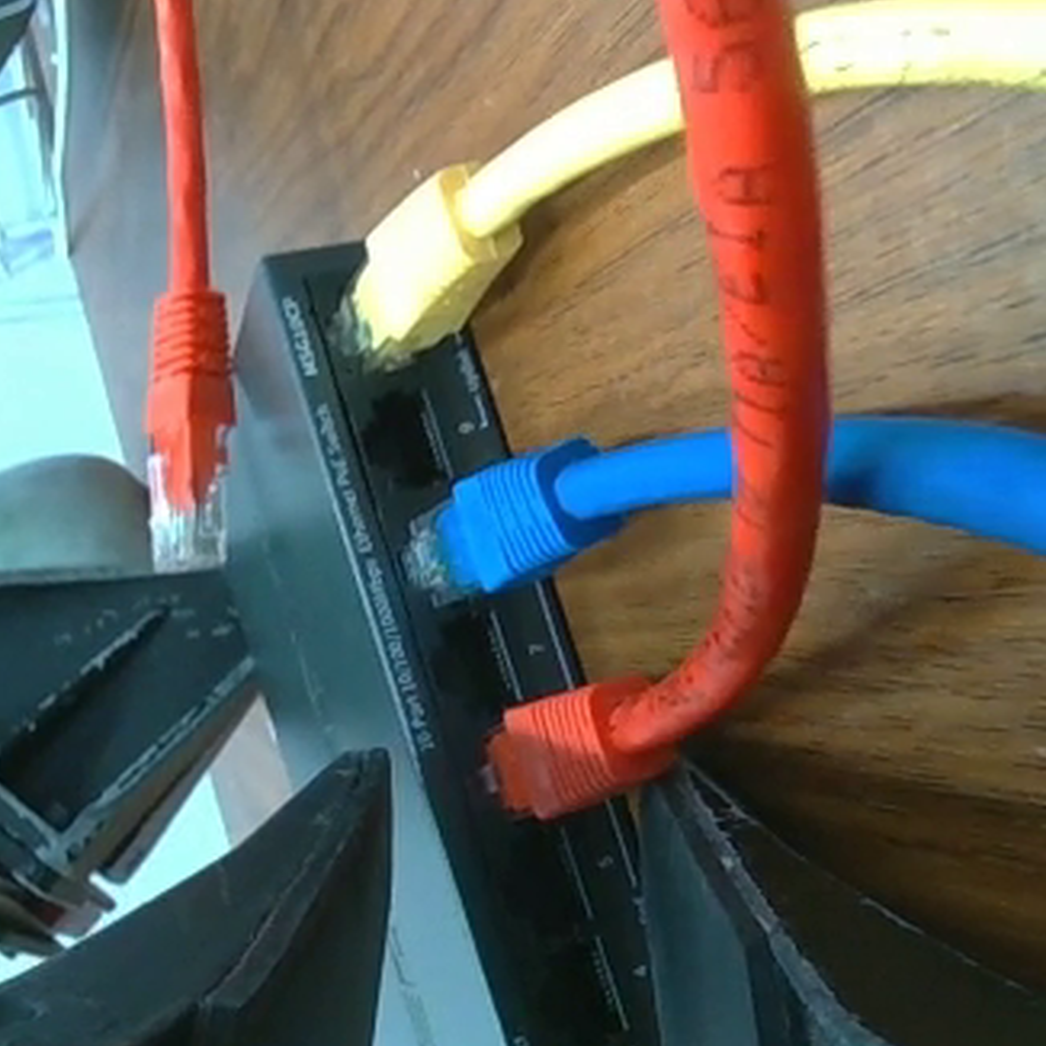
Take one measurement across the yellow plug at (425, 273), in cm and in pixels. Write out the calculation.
Actual size ≈ 1.6 cm
Endpoints: (382, 221), (466, 322)
Size in the image = √((466 - 382)² + (322 - 221)²) = 131 px
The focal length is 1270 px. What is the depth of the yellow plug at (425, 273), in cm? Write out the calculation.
Depth = focal length · actual size / size in the image = 1270 · 1.6 / 131 = 15.5 cm
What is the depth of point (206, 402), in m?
0.19
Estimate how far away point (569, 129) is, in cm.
11.7
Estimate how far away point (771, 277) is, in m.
0.07
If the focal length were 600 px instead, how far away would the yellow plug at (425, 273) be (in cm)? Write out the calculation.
Depth = focal length · actual size / size in the image = 600 · 1.6 / 131 = 7.3 cm
